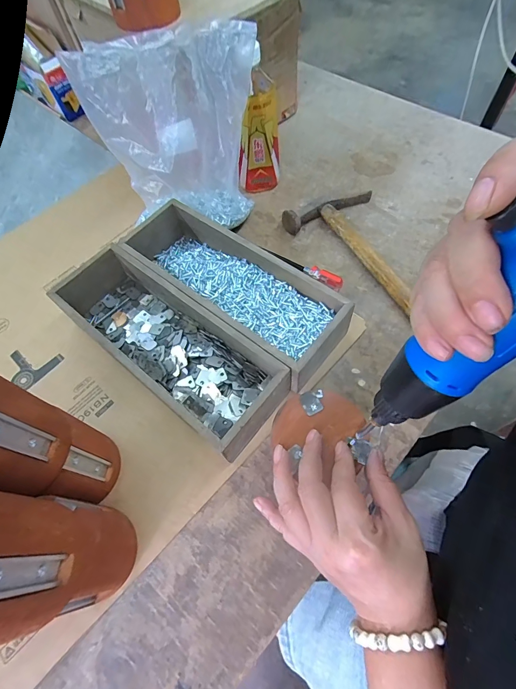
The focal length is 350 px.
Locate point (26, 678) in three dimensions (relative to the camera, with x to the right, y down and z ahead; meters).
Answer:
(-0.192, 0.276, 0.291)

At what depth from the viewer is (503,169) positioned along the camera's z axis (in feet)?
0.381

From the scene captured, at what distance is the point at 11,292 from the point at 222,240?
308mm

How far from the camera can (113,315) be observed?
0.449 m

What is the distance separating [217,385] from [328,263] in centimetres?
24.0

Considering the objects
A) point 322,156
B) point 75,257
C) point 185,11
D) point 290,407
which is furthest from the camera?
point 322,156

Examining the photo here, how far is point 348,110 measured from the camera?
2.098 feet

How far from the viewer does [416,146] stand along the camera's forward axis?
1.930 ft

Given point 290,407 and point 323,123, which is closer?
point 290,407

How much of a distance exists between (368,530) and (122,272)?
417 mm

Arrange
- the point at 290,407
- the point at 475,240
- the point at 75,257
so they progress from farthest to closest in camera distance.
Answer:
the point at 75,257
the point at 290,407
the point at 475,240

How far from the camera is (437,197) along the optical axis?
52.9cm

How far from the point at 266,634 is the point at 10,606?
0.214 meters

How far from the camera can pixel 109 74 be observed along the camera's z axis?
36.9cm

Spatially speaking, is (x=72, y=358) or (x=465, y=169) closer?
(x=72, y=358)

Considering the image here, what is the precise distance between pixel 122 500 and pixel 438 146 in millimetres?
692

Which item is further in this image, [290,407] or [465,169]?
[465,169]

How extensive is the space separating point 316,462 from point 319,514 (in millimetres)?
35

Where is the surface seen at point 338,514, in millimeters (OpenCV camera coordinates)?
(52, 110, 227)

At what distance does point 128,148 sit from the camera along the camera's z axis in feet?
1.362

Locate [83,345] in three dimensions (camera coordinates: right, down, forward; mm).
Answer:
(-219, 2, 441)

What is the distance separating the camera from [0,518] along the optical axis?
178 mm

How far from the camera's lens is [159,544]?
13.16 inches
